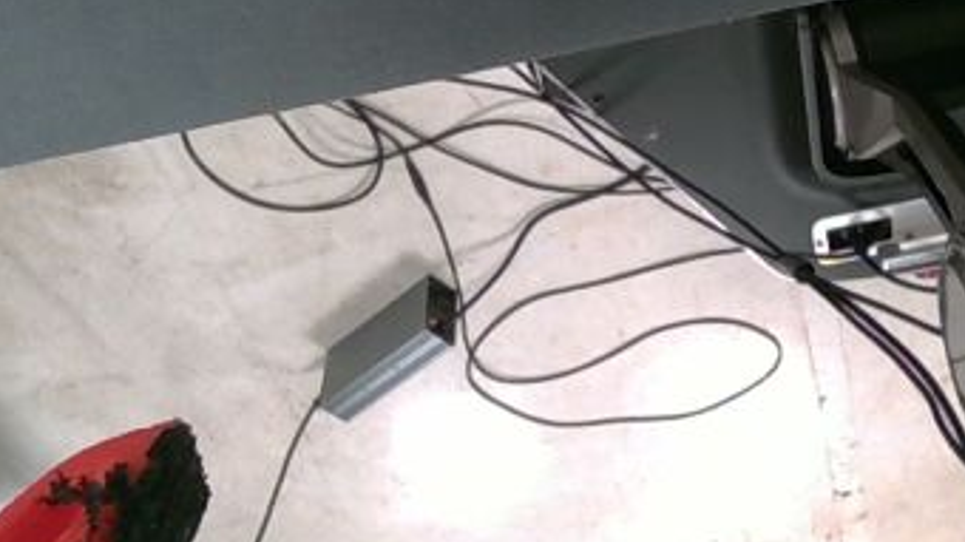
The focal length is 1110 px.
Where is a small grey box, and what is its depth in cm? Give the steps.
Pixel: (384, 350)
Edge pixels: (322, 395), (456, 298)
Size in pixels = √((456 - 322)² + (395 - 298)²) = 165 px
Physical size ≈ 21.4 cm
Depth = focal length · physical size / size in pixels = 1110 · 21.4 / 165 = 144.0 cm
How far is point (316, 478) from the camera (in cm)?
159.6
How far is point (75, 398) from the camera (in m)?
1.457
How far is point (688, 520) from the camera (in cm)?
172.1
